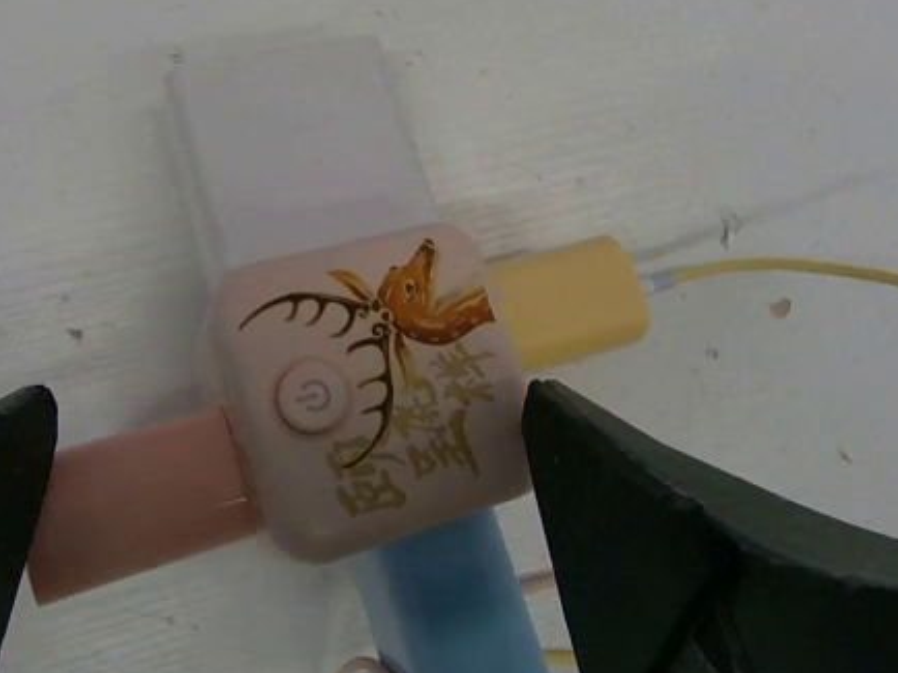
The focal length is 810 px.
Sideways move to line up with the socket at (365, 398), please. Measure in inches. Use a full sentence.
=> The off-center distance of the socket at (365, 398) from the gripper centerline is 0.5 in to the right.
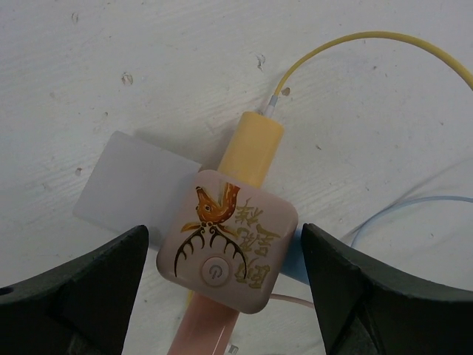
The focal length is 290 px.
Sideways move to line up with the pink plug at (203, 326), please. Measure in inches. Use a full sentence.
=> The off-center distance of the pink plug at (203, 326) from the gripper centerline is 0.4 in to the left.
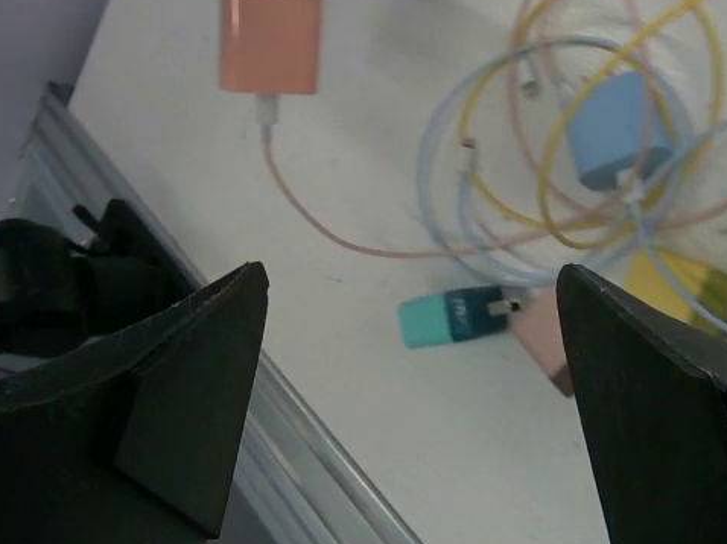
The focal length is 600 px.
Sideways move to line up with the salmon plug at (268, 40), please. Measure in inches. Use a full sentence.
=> The off-center distance of the salmon plug at (268, 40) from the gripper centerline is 2.3 in to the left.
